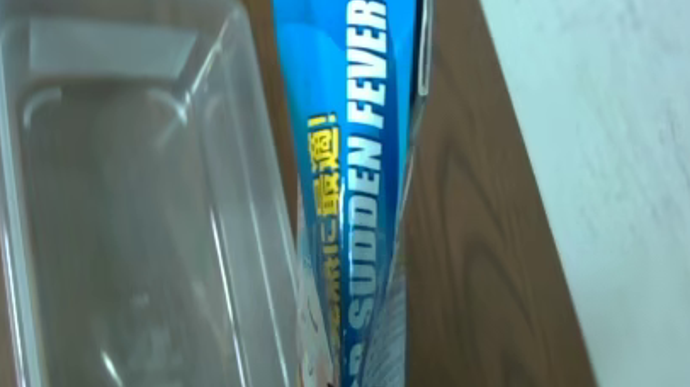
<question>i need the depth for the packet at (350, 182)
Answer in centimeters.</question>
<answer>I'd estimate 8.6 centimeters.</answer>
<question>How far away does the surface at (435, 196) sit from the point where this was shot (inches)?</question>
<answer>18.9 inches or so.</answer>
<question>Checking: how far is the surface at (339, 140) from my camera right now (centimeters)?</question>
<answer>8.8 centimeters, roughly.</answer>
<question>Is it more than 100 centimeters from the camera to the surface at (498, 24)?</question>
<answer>No.</answer>
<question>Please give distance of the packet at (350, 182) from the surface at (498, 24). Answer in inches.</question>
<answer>Around 20.9 inches.</answer>
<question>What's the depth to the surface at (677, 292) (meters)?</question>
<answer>Maybe 0.432 meters.</answer>
